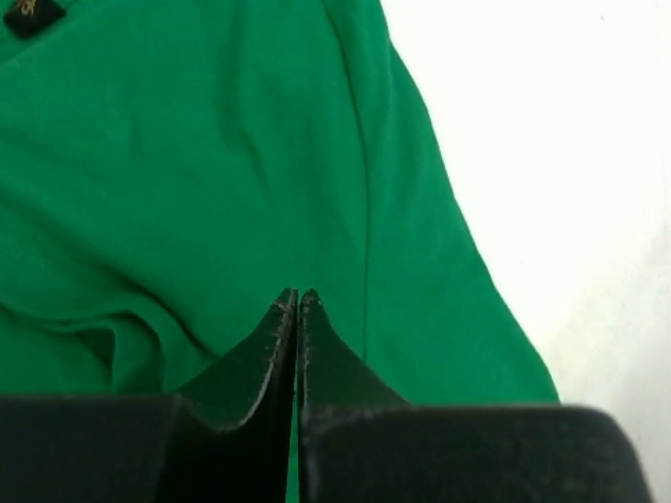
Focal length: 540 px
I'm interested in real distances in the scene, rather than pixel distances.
distance between pixel (513, 388) and pixel (300, 205):
13.6 cm.
distance from camera to pixel (258, 51):
20.7 cm.
pixel (297, 266) range from camera:
21.0 cm.
